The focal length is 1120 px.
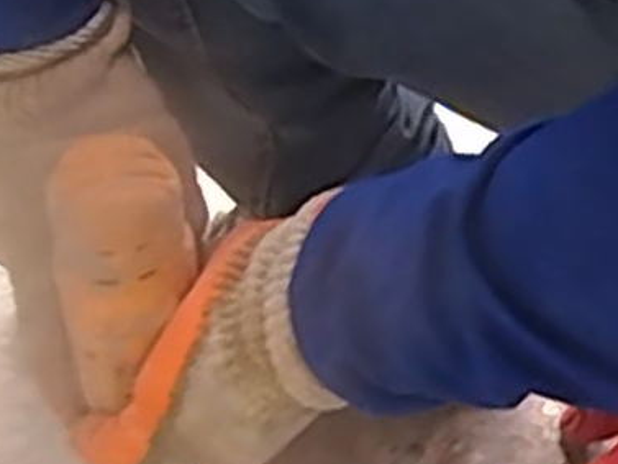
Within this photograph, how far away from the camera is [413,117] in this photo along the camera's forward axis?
1.820 feet

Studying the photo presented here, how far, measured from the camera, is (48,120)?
1.327 feet

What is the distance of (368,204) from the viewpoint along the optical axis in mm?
355

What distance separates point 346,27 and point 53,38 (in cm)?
11.6

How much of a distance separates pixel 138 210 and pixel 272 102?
6.00 inches

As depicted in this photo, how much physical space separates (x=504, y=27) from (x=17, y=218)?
187mm

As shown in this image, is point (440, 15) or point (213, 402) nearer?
point (213, 402)

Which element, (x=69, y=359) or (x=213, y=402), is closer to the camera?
(x=213, y=402)

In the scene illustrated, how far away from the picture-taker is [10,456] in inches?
22.64

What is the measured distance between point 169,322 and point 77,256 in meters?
0.040

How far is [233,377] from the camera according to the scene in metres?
0.375

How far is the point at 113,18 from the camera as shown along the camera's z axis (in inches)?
16.53

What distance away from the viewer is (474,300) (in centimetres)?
30.6

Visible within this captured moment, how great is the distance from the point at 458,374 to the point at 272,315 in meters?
0.065

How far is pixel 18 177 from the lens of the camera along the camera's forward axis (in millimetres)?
415

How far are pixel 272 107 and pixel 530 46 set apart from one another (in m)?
0.134

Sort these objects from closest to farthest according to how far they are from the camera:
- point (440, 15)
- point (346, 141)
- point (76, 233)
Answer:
point (76, 233) → point (440, 15) → point (346, 141)

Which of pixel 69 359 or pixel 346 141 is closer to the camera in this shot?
pixel 69 359

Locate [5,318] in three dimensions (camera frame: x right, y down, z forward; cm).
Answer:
(-18.2, 5.1, 65.5)

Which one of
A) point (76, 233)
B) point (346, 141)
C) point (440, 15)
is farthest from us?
point (346, 141)

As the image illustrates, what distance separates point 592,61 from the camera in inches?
15.59

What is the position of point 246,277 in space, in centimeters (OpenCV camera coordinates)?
(-2.1, 1.5, 37.6)

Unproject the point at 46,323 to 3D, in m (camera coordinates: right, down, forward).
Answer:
(-0.101, 0.035, 0.421)
